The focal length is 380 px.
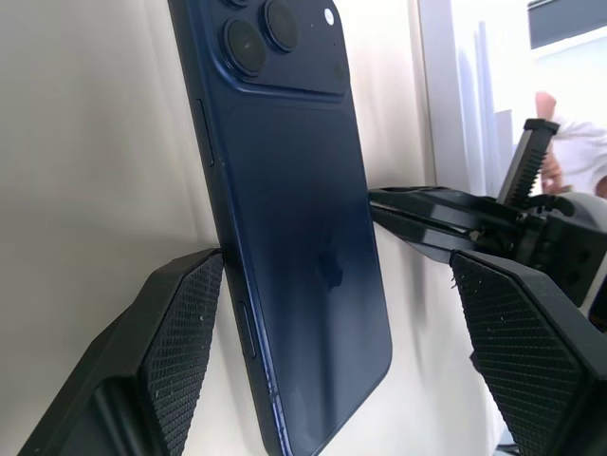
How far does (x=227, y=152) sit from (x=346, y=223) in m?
0.057

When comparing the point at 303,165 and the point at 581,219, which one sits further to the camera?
the point at 581,219

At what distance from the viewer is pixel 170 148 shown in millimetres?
94

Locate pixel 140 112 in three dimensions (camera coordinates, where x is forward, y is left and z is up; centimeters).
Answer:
(8.9, 4.0, 2.8)

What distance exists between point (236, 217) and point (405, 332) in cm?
13.7

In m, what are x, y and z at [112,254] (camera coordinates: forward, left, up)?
(0.083, 0.044, -0.005)

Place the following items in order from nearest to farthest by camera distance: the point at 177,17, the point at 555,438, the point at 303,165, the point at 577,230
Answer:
1. the point at 555,438
2. the point at 177,17
3. the point at 303,165
4. the point at 577,230

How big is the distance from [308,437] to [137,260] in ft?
0.232

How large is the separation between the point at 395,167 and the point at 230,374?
139 millimetres

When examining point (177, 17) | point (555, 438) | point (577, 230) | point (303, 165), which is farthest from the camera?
point (577, 230)

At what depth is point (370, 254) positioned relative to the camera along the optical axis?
14.8 cm

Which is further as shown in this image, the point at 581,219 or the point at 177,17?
the point at 581,219

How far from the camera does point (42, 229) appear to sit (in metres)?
0.074

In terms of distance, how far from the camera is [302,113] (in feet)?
0.377

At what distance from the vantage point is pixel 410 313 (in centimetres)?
20.3

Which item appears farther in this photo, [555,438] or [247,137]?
[247,137]

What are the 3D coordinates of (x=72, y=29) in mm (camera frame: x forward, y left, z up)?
(80, 51, 43)

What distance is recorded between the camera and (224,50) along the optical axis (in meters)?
0.092

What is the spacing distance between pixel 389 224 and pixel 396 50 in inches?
4.23

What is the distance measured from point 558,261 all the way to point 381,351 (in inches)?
3.28

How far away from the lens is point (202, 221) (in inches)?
3.92

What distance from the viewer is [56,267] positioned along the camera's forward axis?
0.075 meters

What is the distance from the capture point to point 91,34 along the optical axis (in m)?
0.082
